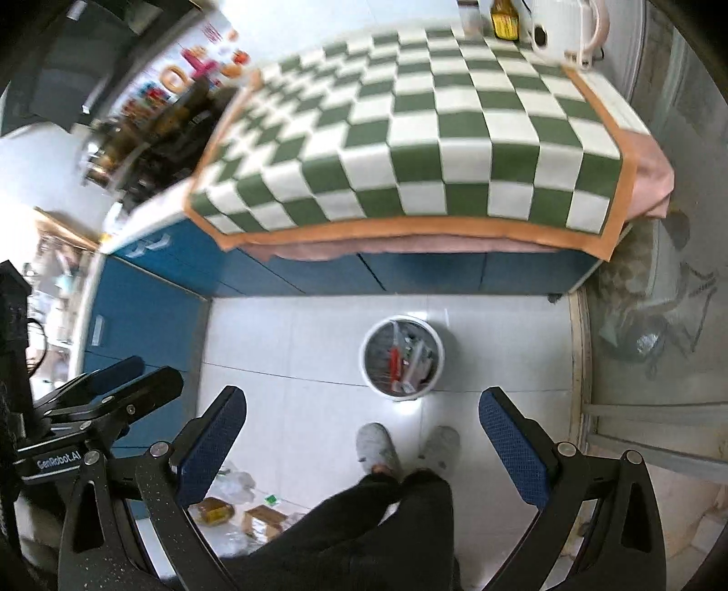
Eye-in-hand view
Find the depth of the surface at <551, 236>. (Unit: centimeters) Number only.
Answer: 41.0
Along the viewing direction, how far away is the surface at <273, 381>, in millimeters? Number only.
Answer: 1198
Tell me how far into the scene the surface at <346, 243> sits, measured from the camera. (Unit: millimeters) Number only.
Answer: 600
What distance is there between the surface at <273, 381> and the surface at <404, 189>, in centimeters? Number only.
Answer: 105.3
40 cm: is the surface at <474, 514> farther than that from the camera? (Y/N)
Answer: Y
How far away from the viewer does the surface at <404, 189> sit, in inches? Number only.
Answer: 16.5
